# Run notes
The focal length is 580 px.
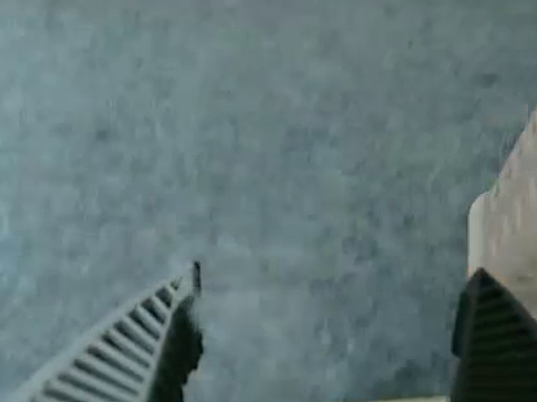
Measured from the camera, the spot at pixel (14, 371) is 10.3 inches away.
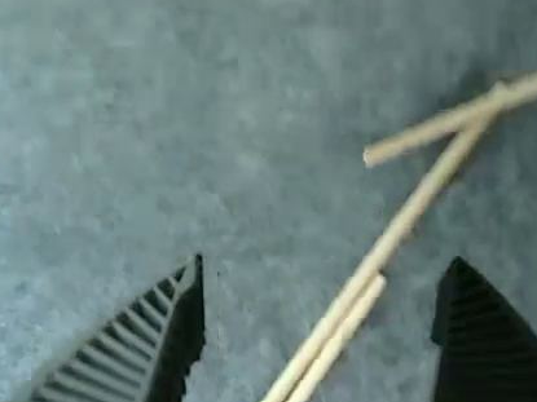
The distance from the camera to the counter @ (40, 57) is 10.3 inches.
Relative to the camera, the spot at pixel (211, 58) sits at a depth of 9.6 inches.
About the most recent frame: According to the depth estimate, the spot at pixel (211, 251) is 9.3 inches from the camera.
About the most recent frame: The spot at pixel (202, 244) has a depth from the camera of 9.4 inches.
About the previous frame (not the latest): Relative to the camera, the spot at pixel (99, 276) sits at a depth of 11.3 inches.
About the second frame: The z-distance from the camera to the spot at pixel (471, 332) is 4.0 inches.
